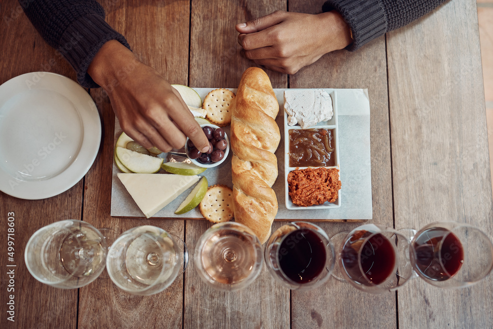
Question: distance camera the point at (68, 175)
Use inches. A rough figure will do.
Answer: around 21 inches

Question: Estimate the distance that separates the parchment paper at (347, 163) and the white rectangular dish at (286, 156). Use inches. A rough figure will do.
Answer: around 4 inches

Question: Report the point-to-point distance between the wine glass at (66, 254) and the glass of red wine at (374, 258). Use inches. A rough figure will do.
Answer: around 16 inches

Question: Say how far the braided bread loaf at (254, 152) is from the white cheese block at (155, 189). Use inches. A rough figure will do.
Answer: around 6 inches

